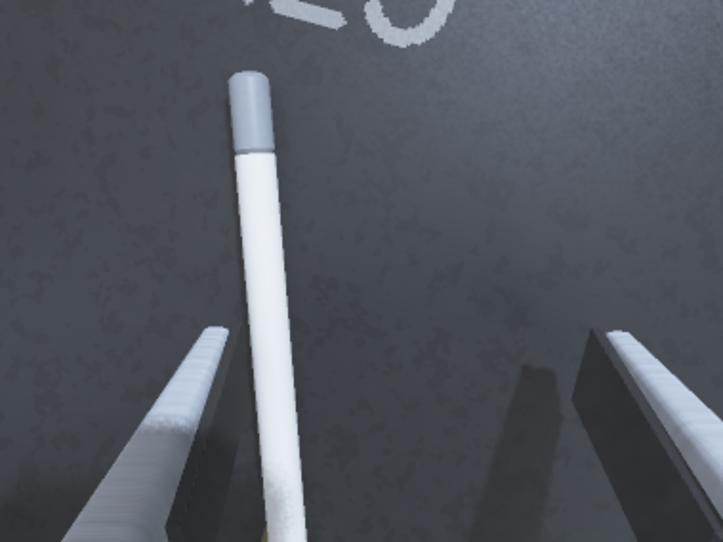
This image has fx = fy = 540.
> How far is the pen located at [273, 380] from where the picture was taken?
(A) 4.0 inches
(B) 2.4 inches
(A) 4.0 inches
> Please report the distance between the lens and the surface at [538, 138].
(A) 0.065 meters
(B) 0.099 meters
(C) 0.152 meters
(B) 0.099 meters
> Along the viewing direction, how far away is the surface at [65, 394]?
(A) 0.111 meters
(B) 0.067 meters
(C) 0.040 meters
(A) 0.111 meters
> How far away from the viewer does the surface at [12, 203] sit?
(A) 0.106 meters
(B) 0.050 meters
(A) 0.106 meters
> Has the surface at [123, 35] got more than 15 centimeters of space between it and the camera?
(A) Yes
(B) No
(B) No
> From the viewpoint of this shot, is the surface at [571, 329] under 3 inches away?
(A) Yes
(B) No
(B) No
